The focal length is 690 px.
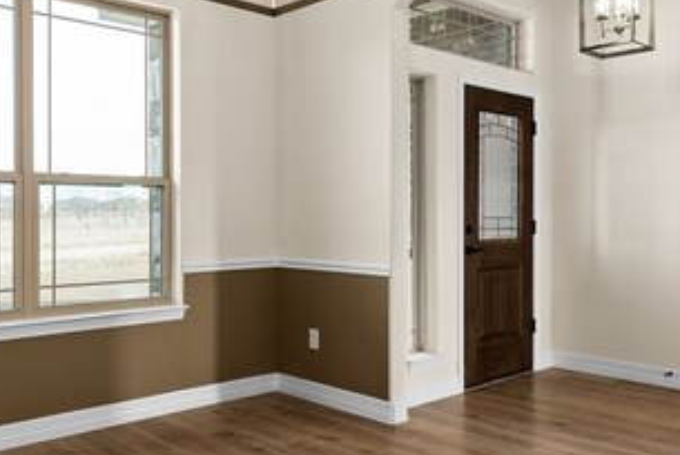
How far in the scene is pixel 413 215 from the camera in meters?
4.86

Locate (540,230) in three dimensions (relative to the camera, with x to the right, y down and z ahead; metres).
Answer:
(1.52, 0.03, 5.61)

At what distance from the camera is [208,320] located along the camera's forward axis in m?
4.31

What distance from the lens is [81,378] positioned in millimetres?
3652

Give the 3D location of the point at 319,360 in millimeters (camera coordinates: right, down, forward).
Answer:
(-148, 854, 4453)

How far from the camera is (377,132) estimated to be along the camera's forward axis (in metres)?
4.11

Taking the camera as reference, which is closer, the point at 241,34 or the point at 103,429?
the point at 103,429

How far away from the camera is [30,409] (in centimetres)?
344

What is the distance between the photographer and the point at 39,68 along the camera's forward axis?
354 cm

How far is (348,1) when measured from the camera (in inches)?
167

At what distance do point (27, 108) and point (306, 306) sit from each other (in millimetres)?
2115

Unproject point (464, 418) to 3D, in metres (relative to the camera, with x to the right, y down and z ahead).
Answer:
(0.72, 1.13, 4.22)

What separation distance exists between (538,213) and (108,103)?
3382 mm

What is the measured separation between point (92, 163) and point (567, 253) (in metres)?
3.68

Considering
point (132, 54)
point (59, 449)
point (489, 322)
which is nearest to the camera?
point (59, 449)

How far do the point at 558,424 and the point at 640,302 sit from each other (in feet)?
5.13

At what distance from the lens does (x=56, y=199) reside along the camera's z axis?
3605 mm

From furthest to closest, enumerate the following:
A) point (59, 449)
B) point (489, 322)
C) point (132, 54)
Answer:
point (489, 322) → point (132, 54) → point (59, 449)

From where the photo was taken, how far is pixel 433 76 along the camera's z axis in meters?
4.71

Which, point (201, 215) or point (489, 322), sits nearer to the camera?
point (201, 215)

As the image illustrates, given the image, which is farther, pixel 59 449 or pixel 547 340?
pixel 547 340

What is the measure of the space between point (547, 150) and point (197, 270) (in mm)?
2967

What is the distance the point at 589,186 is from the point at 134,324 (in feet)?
11.6
